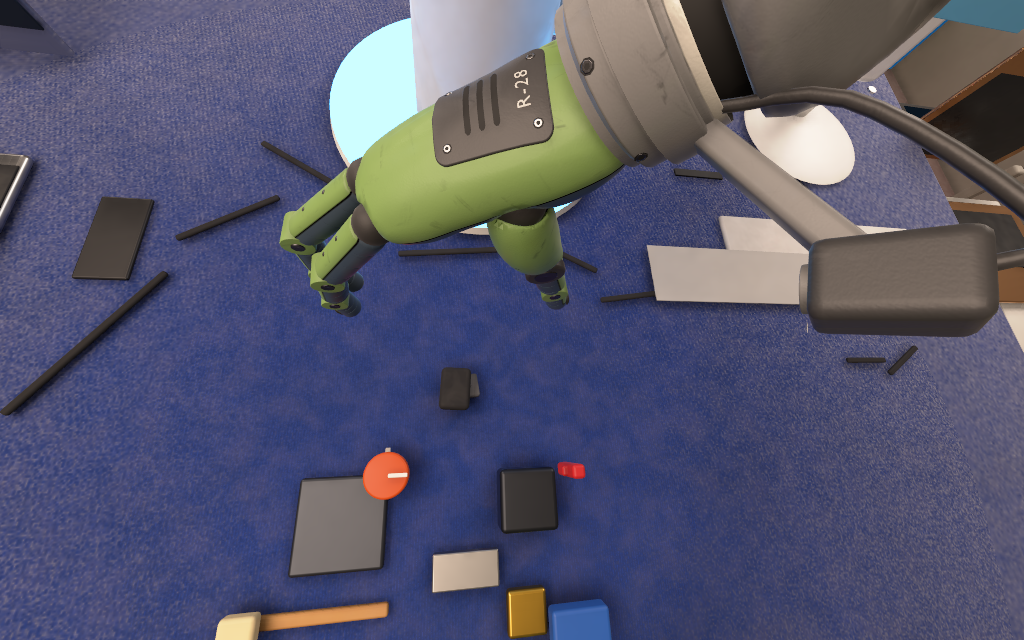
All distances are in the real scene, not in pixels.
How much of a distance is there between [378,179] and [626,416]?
64.6cm

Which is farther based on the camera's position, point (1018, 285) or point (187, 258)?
point (1018, 285)

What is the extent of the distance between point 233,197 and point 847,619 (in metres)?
1.33

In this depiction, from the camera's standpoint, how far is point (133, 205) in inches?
25.33

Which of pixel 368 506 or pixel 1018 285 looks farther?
pixel 1018 285

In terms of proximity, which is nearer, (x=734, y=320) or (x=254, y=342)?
(x=254, y=342)

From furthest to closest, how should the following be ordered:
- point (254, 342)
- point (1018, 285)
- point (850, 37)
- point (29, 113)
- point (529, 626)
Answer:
point (1018, 285) → point (29, 113) → point (254, 342) → point (529, 626) → point (850, 37)

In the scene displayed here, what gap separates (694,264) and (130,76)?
122.9 centimetres

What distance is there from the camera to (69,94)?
70.0cm

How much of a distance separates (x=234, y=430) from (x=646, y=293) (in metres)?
0.77

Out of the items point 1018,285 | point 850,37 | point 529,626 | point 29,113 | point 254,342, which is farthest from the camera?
point 1018,285

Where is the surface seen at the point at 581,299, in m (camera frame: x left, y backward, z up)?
(-0.141, -0.738, 0.042)

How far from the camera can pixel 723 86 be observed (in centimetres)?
9.3

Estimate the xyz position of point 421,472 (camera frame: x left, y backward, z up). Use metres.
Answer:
(0.147, -0.589, -0.247)

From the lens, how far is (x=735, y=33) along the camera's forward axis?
7.9 cm

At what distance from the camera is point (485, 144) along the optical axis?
115mm

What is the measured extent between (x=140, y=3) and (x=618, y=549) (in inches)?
57.99

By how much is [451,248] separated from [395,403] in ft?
1.03

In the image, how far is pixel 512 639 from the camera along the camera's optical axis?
1.762 feet

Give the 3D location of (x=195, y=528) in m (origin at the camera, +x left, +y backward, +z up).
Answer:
(0.452, -0.518, -0.298)

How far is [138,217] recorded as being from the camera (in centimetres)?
63.8

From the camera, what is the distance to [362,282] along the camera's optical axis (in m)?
0.24

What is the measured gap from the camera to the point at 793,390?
0.75m
